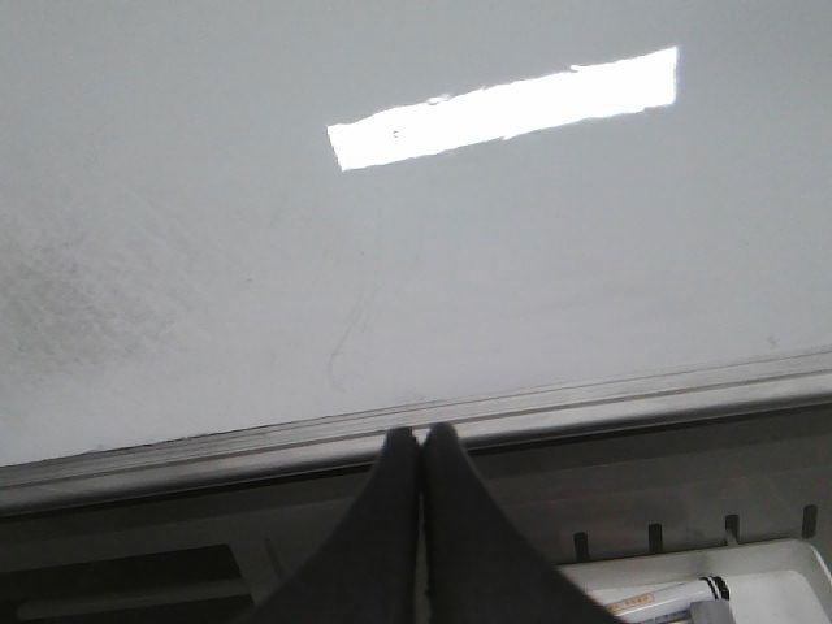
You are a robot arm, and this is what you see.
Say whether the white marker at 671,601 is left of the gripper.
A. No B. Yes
A
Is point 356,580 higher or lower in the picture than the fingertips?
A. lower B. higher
A
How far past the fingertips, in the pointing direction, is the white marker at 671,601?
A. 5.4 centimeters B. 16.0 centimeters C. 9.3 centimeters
B
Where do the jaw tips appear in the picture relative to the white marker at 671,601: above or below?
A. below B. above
B
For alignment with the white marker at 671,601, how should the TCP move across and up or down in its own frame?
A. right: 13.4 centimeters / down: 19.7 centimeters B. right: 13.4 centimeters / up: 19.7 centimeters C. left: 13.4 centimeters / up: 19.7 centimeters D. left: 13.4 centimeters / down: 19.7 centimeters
A
